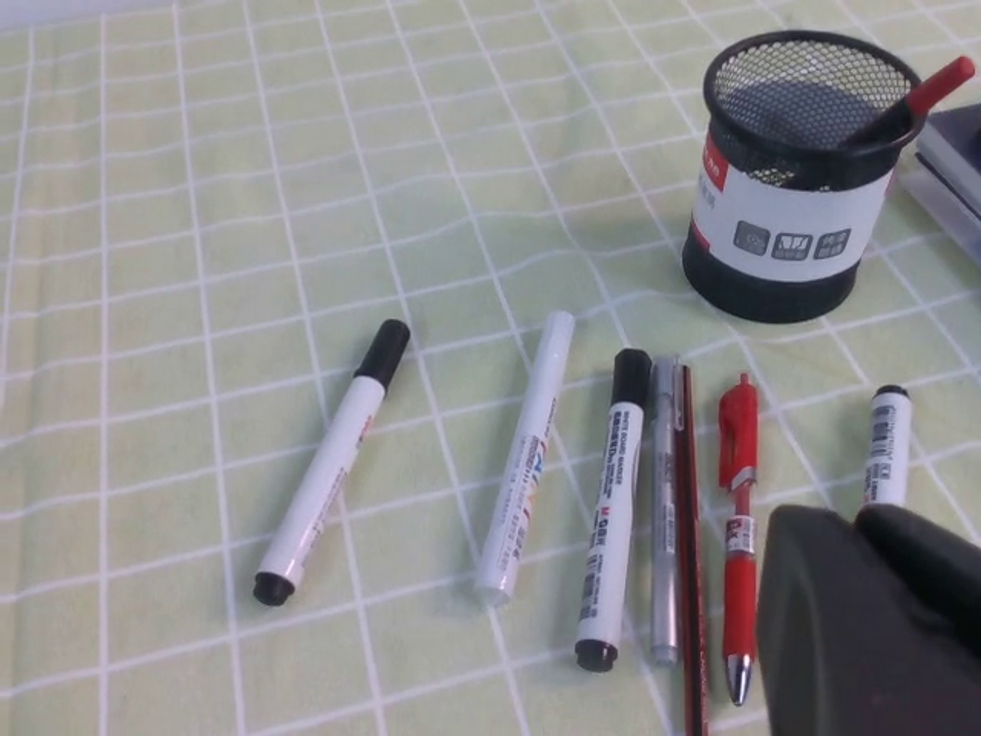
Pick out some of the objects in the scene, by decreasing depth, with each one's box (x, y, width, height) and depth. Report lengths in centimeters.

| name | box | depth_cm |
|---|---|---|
| gray pen | [650, 356, 32, 309] | 39.5 |
| red pen | [719, 373, 40, 332] | 39.3 |
| black mesh pen holder | [682, 31, 242, 293] | 39.0 |
| white marker | [863, 385, 49, 121] | 36.5 |
| red marker | [845, 57, 130, 89] | 36.3 |
| white marker | [475, 311, 100, 296] | 36.0 |
| white marker | [253, 319, 156, 287] | 34.8 |
| white marker | [575, 348, 76, 325] | 33.8 |

